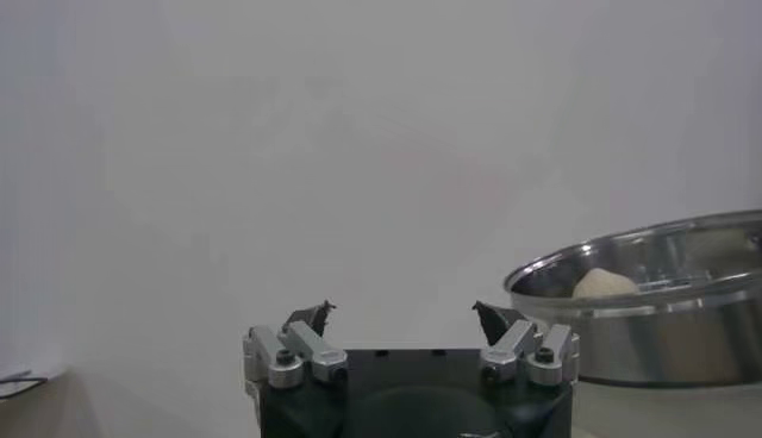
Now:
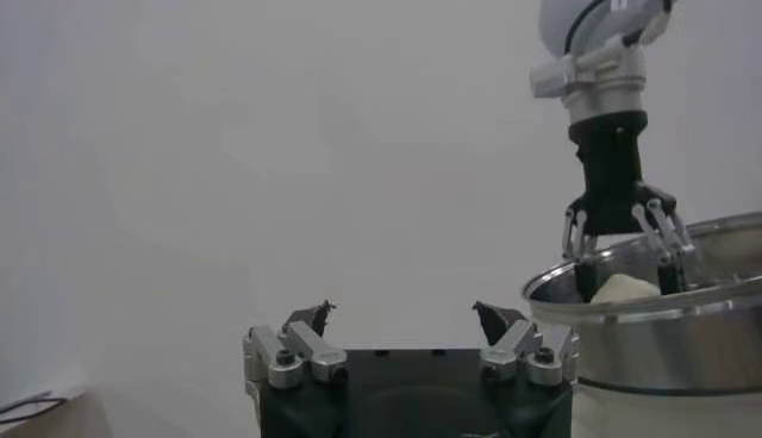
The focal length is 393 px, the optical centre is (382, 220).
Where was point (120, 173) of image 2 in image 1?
[103, 152]
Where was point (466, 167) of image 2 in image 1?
[454, 158]
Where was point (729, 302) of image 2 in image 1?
[699, 301]
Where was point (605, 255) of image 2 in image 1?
[585, 249]
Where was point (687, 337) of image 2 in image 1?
[659, 333]
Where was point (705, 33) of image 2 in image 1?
[693, 34]
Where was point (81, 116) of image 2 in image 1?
[62, 91]
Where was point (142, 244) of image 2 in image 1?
[125, 226]
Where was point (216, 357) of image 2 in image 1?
[200, 340]
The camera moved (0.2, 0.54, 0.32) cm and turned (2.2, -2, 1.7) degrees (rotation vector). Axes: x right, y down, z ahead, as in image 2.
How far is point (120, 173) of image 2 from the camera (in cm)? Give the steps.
In image 1: (103, 152)
Lens distortion: small
With the camera's turn undone = (103, 152) rotated by (-2.2, 2, -1.7) degrees = (123, 177)
Shift in y = 177 - 173 = 4 px, too small to triangulate
Estimated depth: about 63.6 cm
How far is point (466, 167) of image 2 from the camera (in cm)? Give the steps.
In image 1: (454, 158)
Lens distortion: small
With the camera's turn undone = (454, 158) rotated by (-2.2, 2, -1.7) degrees = (466, 171)
Shift in y = 171 - 167 = 4 px, too small to triangulate
Estimated depth: about 67.5 cm
